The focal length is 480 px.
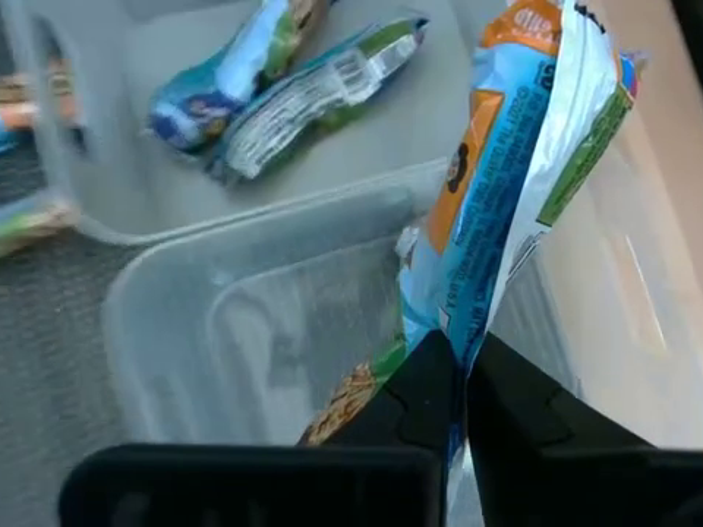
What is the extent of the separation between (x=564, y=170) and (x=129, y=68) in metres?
0.239

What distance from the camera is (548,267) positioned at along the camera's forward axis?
271 mm

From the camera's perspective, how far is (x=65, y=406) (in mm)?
256

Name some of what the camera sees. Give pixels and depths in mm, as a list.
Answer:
- granola bar (506, 192): 87 mm

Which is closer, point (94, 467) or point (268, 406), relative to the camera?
point (94, 467)

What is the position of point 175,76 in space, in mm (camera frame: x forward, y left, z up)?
(239, 85, 91)

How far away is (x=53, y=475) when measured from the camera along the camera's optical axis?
251mm

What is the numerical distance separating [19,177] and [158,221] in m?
0.077

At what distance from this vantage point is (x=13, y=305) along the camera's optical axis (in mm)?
258

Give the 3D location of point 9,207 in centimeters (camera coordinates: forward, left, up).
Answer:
(22.4, 15.2, 2.5)

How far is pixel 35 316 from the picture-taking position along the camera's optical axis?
0.852 feet

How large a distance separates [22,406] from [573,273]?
30.8 centimetres

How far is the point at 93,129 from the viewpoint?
0.200 meters

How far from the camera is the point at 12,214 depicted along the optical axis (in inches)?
8.72

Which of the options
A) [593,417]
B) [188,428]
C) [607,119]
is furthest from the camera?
[188,428]

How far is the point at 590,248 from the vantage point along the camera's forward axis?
0.890ft

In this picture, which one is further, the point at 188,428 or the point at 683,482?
the point at 188,428

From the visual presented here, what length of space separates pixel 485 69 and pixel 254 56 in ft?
0.553
